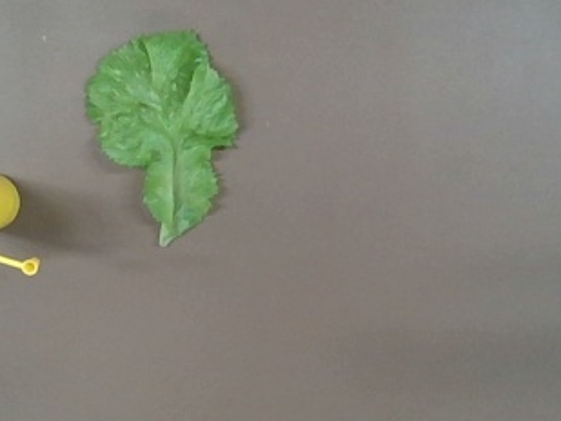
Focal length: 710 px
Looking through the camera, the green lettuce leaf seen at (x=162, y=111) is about 56.5 centimetres away.
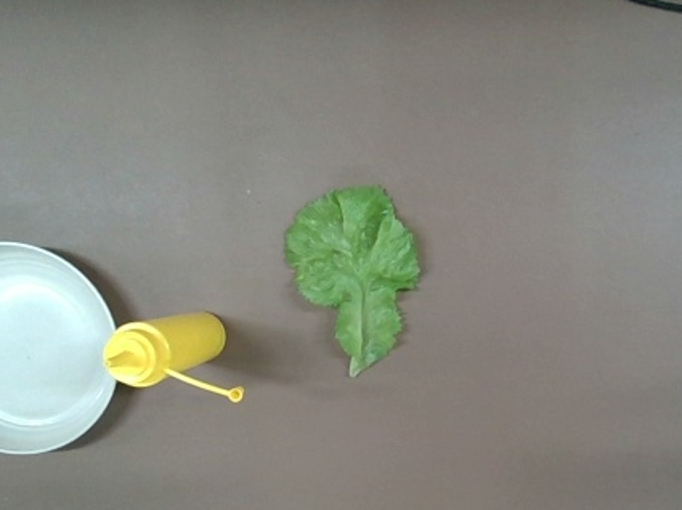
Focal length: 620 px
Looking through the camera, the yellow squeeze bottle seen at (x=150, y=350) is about 44.0 centimetres away.
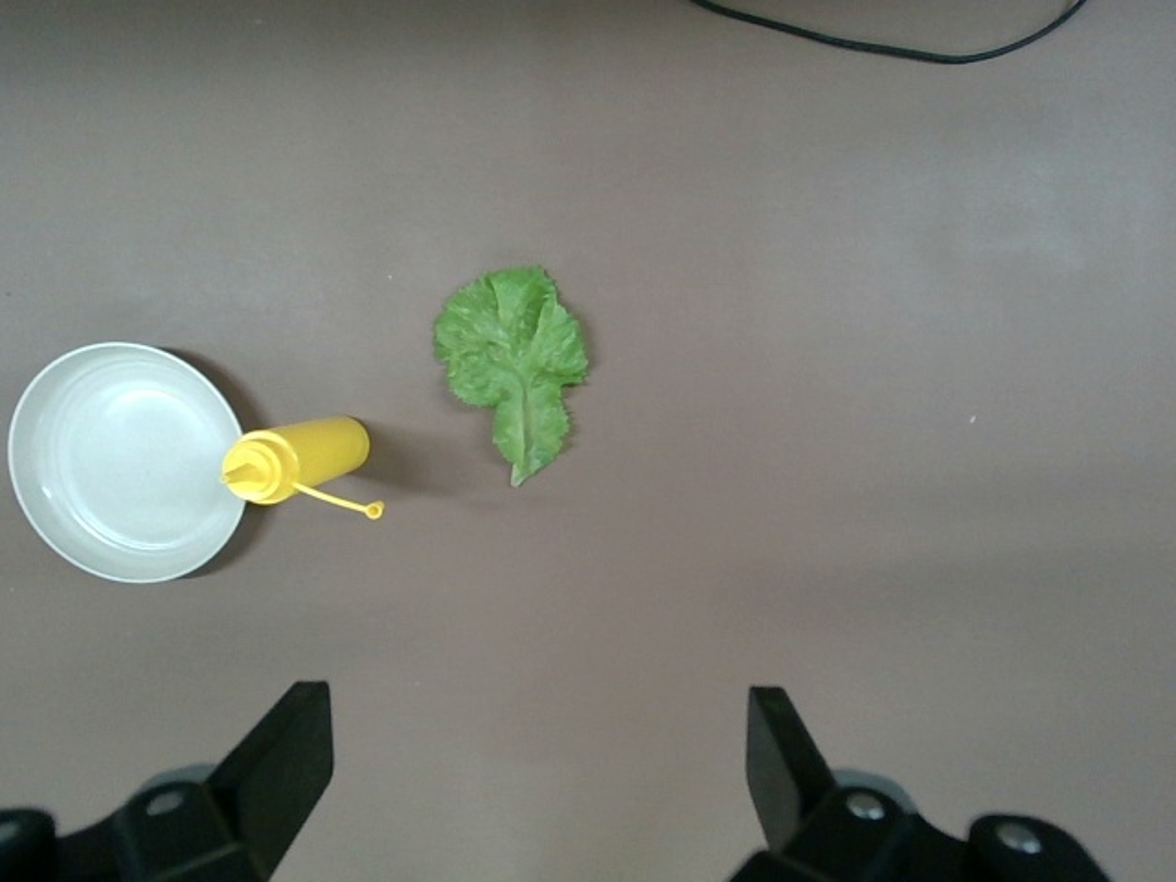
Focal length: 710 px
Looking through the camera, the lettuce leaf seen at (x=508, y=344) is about 56.0 centimetres away.
